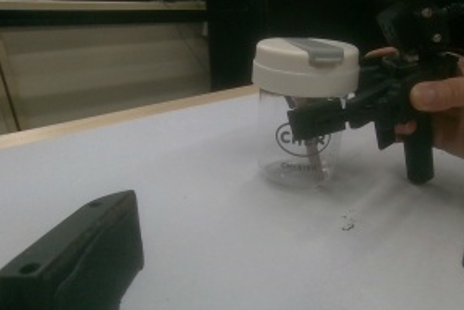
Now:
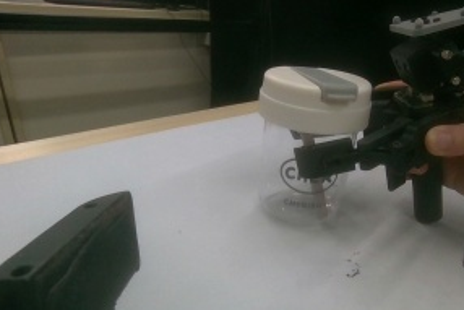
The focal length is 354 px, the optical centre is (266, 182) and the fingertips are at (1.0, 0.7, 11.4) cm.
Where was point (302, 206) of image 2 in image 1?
[298, 169]
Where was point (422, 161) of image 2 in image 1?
[408, 117]
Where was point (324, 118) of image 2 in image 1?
[314, 81]
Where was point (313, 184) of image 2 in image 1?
[308, 146]
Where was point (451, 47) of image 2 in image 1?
[431, 6]
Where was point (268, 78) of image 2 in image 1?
[260, 48]
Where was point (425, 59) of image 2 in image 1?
[408, 20]
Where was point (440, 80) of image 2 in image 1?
[423, 39]
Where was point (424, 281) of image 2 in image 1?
[415, 233]
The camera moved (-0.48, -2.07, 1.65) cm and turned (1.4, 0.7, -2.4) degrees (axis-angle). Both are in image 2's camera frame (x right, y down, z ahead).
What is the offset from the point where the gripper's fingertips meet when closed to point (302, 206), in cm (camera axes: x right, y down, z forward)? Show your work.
Same point in image 1: (298, 169)
Lens distortion: small
Without the rotation = (298, 169) rotated by (-1.4, -0.7, 2.4) degrees = (294, 179)
Parallax in y = 179 - 206 = -27 px
Pixels from centre = 179 - 182 = -3 px
Depth = (focal length * move down - pixels from centre * move ahead) / parallax = (354 * (-2.07) - (-3) * 1.65) / (-27) = (-732.78 - (-4.95)) / (-27) = -727.83 / (-27) = 27.0 cm
Right of the camera = (x - centre x) * depth / focal length = (302 - 266) * 27.0 / 354 = 2.7 cm
Down from the camera = (y - centre y) * depth / focal length = (206 - 182) * 27.0 / 354 = 1.8 cm
From the fingertips = (right, down, depth) - fingertips = (2.7, 1.8, 27.0) - (1.0, 0.7, 11.4) = (1.7, 1.1, 15.6) cm
Between the fingers? no
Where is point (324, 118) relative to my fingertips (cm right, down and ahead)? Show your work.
Same point in image 1: (314, 81)
Lens distortion: small
Without the rotation = (314, 81) rotated by (-1.4, -0.7, 2.4) degrees = (313, 92)
Parallax in y = 92 - 118 = -26 px
Pixels from centre = 92 - 182 = -90 px
Depth = (focal length * move down - pixels from centre * move ahead) / parallax = (354 * (-2.07) - (-90) * 1.65) / (-26) = (-732.78 - (-148.5)) / (-26) = -584.28 / (-26) = 22.5 cm
Right of the camera = (x - centre x) * depth / focal length = (324 - 266) * 22.5 / 354 = 3.7 cm
Down from the camera = (y - centre y) * depth / focal length = (118 - 182) * 22.5 / 354 = -4.1 cm
From the fingertips = (right, down, depth) - fingertips = (3.7, -4.1, 22.5) - (1.0, 0.7, 11.4) = (2.7, -4.8, 11.1) cm
Between the fingers? no
